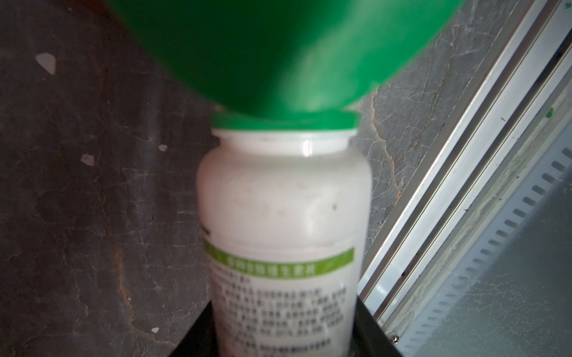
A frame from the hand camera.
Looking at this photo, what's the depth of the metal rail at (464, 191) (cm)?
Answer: 16.9 cm
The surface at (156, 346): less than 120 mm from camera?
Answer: no
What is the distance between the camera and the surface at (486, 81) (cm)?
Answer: 13.8 cm
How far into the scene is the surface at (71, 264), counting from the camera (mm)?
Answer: 142 mm
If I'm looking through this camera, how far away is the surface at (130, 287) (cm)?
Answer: 15.6 cm
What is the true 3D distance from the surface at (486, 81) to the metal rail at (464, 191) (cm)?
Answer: 8.0 cm
